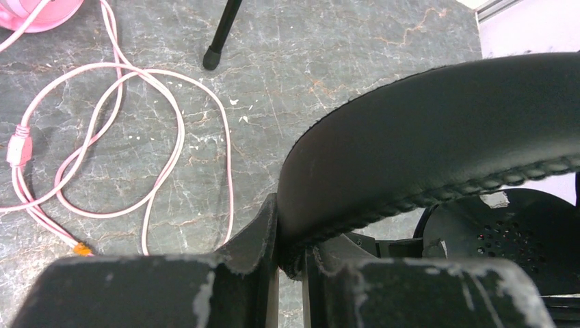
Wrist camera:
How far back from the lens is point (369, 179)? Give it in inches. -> approximately 2.7 inches
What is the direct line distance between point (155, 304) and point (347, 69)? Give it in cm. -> approximately 48.2 centimetres
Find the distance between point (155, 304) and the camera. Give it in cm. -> approximately 3.1 centimetres
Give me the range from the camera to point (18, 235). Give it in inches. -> approximately 10.0 inches
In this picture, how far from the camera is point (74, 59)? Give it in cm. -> approximately 29.3 centimetres
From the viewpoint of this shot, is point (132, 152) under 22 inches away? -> yes
